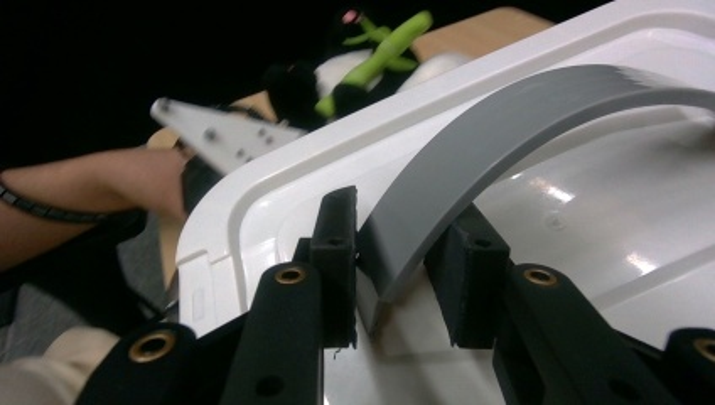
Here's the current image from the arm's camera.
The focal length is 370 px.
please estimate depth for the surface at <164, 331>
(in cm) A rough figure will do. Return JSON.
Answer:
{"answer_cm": 6}
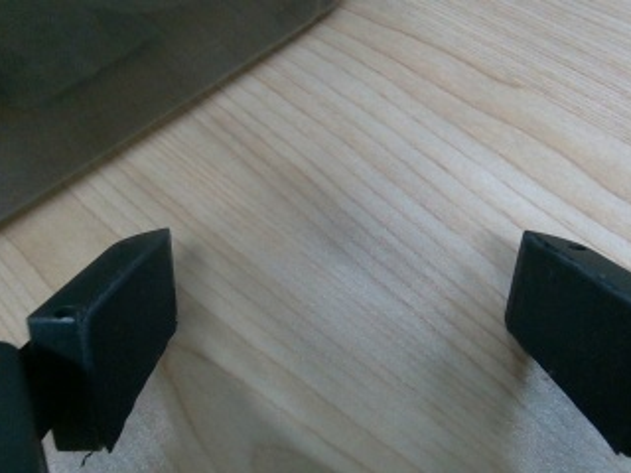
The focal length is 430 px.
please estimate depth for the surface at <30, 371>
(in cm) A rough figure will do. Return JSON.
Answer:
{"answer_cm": 6}
